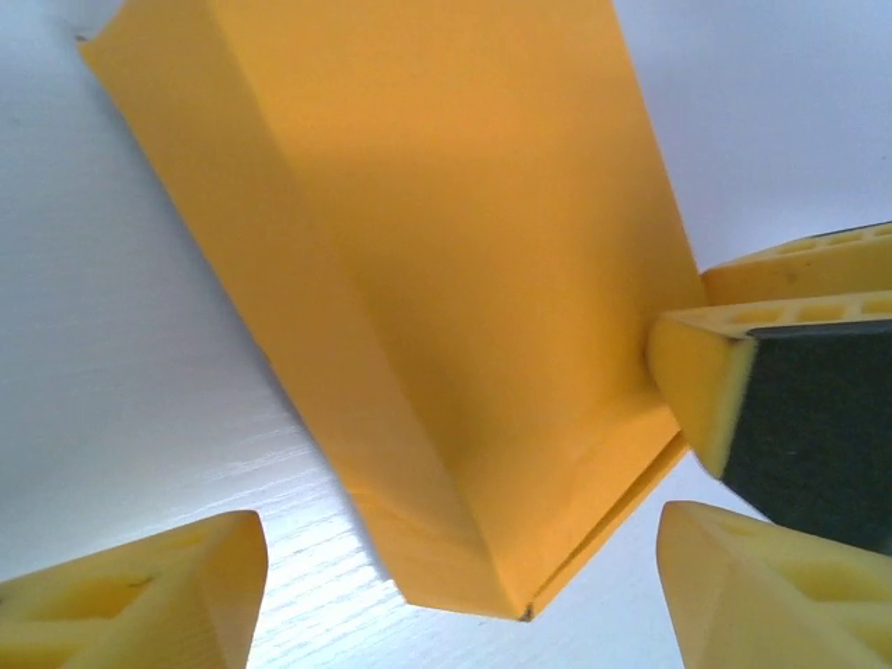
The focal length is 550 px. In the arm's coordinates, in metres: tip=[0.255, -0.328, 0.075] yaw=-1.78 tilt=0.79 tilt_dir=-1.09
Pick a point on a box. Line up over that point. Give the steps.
Box: at (446, 279)
Going straight down, the gripper lands at: (329, 479)
Error right in the picture: about 0.008 m
Error up in the picture: about 0.046 m
Picture right, in the arm's axes = (cos(yaw), sin(yaw)) = (cos(-1.78), sin(-1.78)) = (-0.208, -0.978)
Picture up, in the arm's axes = (-sin(yaw), cos(yaw)) = (0.978, -0.208)
Move = error right * picture right + error up * picture up = 0.008 * (-0.208, -0.978) + 0.046 * (0.978, -0.208) = (0.043, -0.017) m
Goal = tip + move = (0.255, -0.328) + (0.043, -0.017) = (0.298, -0.345) m
Distance to move = sqrt(0.043^2 + (-0.017)^2) = 0.046 m
Lined up to begin with (within 0.02 m)? 0.046 >= 0.02, so no
